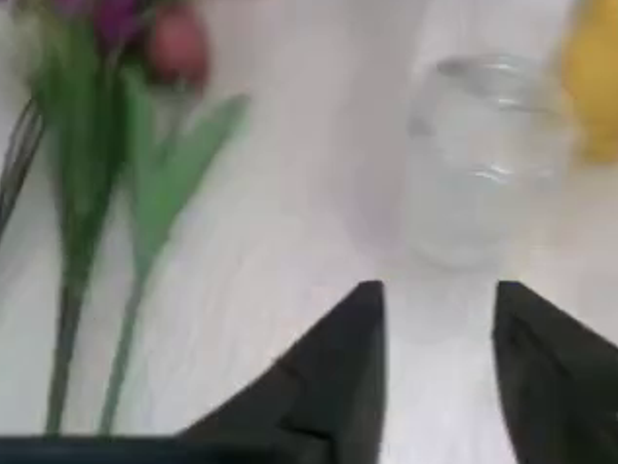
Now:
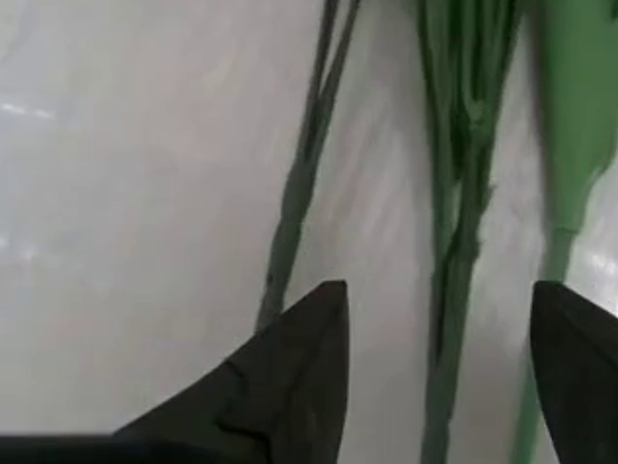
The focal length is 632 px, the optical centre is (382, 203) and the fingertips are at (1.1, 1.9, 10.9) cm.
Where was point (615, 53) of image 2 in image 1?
[167, 180]
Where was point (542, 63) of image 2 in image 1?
[135, 193]
